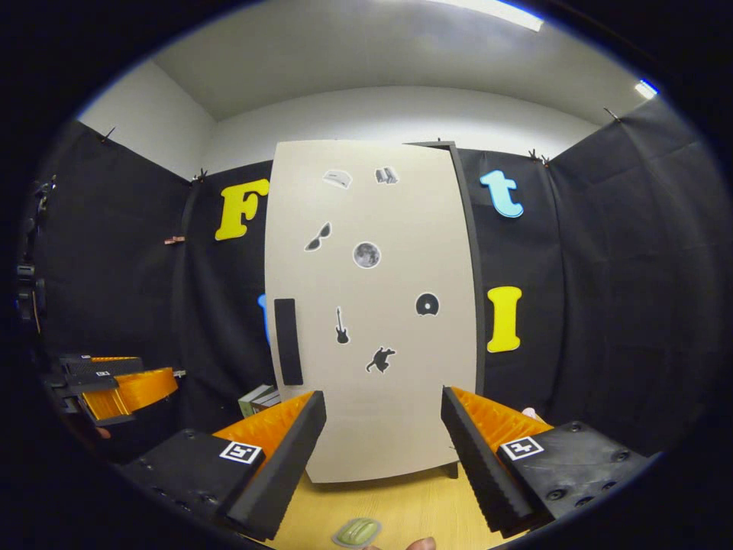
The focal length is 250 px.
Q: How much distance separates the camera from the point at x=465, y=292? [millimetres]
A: roughly 405 mm
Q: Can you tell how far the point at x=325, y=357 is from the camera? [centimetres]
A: roughly 38.4 cm
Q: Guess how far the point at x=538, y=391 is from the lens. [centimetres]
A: roughly 84.6 cm
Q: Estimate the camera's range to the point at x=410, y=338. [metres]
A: roughly 0.395 m
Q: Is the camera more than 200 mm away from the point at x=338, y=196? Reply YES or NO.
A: YES
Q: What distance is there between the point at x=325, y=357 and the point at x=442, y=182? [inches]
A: roughly 16.7 in
